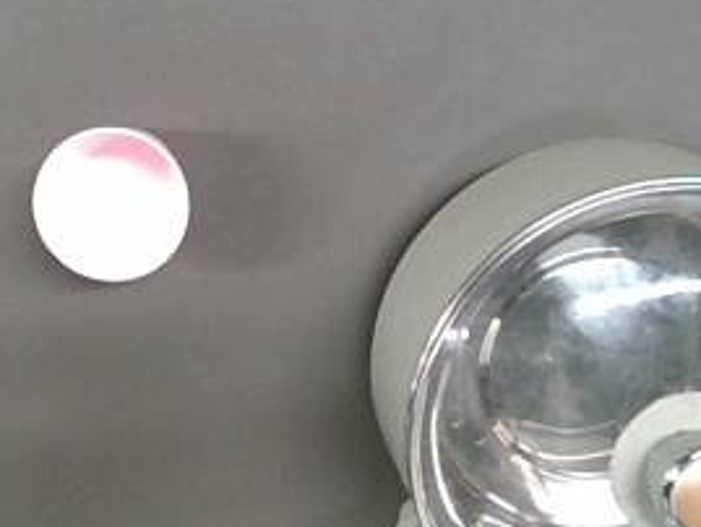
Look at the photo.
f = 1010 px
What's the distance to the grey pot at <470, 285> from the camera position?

Approximately 0.471 m

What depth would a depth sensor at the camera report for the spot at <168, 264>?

Approximately 0.583 m

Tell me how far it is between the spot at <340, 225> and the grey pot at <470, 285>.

Approximately 0.137 m

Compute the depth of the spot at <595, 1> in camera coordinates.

Approximately 0.576 m

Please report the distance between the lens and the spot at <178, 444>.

Approximately 0.609 m

